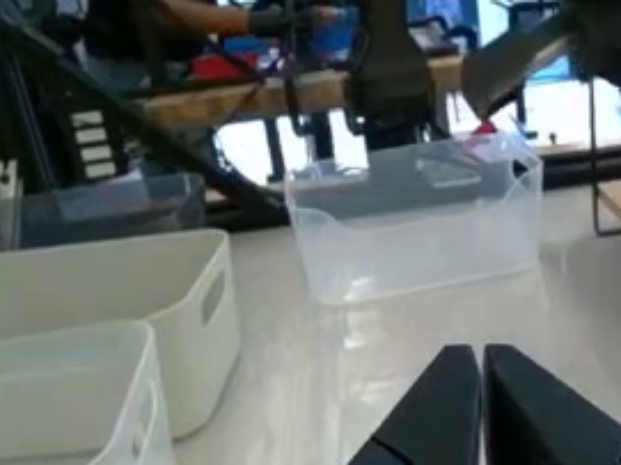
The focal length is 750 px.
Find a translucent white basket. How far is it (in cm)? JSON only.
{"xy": [413, 225], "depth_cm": 57.0}
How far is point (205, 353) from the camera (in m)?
0.444
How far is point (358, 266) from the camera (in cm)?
58.1
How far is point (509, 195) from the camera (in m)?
0.572
